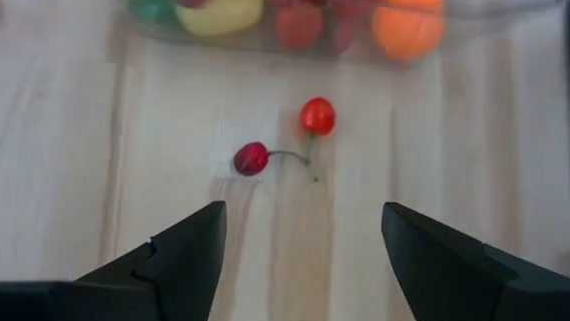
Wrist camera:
1. Quick one: depth of the surface at 307,277?
A) 0.217 m
B) 0.311 m
A
2. Depth-wise, the surface at 180,32 or the surface at 449,93: which comes first?
A) the surface at 449,93
B) the surface at 180,32
B
3. The surface at 205,136 or the surface at 175,286, farther from camera?
A) the surface at 175,286
B) the surface at 205,136
B
4. Depth to the surface at 101,105, please.
A) 0.020 m
B) 0.190 m
C) 0.090 m
D) 0.042 m
B
5. From the camera, how far is the surface at 281,170?
A) 0.459 m
B) 0.219 m
B
